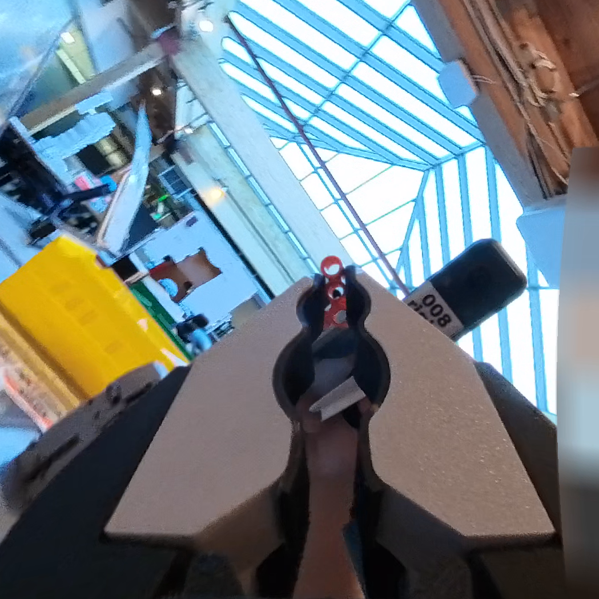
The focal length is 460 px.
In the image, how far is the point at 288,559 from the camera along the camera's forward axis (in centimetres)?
22.3

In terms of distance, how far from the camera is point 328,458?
0.174m

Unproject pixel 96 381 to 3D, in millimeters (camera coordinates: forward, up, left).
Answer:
(580, -103, 241)

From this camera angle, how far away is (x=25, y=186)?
4475mm

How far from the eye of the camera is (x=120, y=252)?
5.381ft

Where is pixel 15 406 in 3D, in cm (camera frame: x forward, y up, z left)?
(39.4, -8.9, 22.7)

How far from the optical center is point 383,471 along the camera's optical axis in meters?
0.071

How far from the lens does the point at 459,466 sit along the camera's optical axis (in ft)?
0.231

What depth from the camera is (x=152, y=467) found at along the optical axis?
75 millimetres

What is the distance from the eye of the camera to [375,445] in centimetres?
7.5

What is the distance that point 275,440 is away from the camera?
0.078 m
